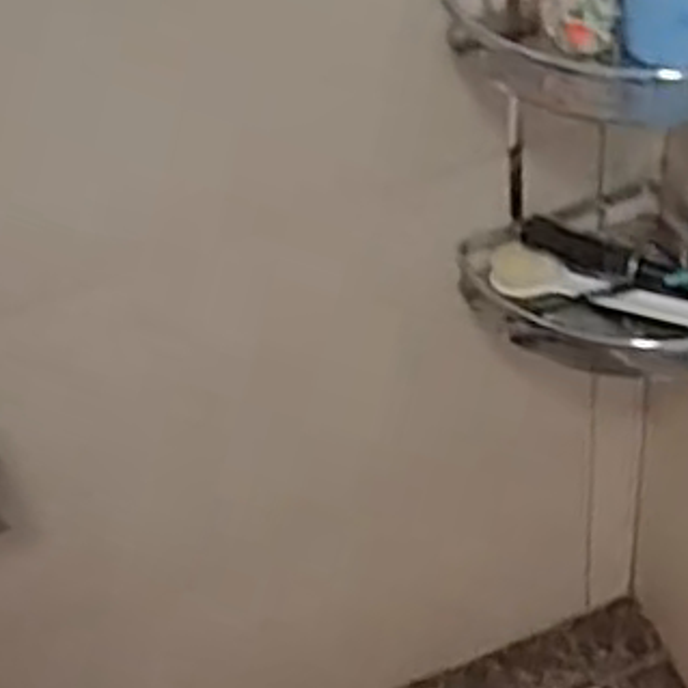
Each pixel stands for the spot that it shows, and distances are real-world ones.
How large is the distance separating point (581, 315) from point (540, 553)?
0.488 metres

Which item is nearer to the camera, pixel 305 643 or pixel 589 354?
pixel 589 354

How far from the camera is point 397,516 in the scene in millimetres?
1455

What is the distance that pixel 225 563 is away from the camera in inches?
55.60

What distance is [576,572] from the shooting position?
4.978 feet

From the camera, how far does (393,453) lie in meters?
1.413

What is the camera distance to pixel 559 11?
0.923 meters

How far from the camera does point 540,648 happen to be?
5.063 feet

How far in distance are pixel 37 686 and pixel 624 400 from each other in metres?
0.696

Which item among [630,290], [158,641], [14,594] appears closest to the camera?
[630,290]

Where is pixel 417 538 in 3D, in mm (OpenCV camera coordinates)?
(86, 227, 1477)

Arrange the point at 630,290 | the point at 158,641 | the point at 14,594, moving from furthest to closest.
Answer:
the point at 158,641, the point at 14,594, the point at 630,290

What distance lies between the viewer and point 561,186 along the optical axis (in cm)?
115.5

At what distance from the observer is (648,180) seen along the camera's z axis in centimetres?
116.2

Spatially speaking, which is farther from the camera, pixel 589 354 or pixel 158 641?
pixel 158 641

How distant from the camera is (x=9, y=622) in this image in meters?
1.283

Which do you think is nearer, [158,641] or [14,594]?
[14,594]

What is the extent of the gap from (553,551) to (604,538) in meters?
0.063

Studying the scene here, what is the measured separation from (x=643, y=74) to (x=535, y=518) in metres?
0.682

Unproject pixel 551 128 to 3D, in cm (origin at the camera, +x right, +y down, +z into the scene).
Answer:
(18.4, -19.1, 112.2)

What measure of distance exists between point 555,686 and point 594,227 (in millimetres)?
609

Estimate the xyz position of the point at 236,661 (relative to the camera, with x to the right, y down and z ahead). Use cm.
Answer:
(-12.4, 36.5, 145.9)

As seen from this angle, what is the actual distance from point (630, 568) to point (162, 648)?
0.564 metres
